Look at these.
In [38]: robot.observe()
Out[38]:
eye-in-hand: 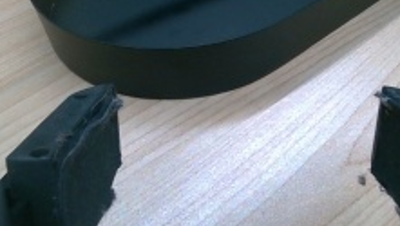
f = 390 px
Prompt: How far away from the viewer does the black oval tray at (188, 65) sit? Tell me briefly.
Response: Roughly 160 millimetres from the viewpoint.

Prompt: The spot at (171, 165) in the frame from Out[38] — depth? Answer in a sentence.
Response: The camera is 155 millimetres from the spot at (171, 165) in the frame from Out[38].

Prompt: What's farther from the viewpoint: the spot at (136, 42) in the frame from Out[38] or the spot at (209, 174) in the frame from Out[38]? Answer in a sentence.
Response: The spot at (136, 42) in the frame from Out[38] is deeper.

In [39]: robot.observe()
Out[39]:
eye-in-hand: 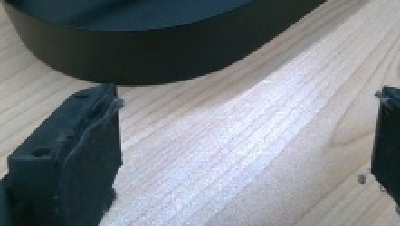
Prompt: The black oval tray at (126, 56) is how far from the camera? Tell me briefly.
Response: About 153 millimetres from the camera.

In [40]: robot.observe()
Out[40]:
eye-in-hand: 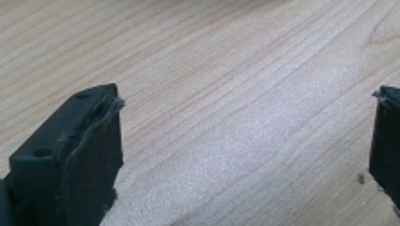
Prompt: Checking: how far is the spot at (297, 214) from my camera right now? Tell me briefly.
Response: About 121 millimetres from the camera.

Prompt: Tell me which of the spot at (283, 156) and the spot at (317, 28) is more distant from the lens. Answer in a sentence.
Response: My answer is the spot at (317, 28).

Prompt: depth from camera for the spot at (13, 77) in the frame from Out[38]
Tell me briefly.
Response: 192 millimetres.

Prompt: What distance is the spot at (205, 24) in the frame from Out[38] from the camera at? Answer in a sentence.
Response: The depth is 205 millimetres.

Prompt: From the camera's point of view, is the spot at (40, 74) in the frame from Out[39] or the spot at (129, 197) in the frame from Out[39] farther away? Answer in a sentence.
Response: The spot at (40, 74) in the frame from Out[39] is the more distant one.

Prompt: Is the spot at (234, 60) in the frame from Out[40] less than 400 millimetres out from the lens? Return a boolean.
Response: True

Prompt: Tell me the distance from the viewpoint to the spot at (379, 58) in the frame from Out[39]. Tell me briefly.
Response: About 168 millimetres.

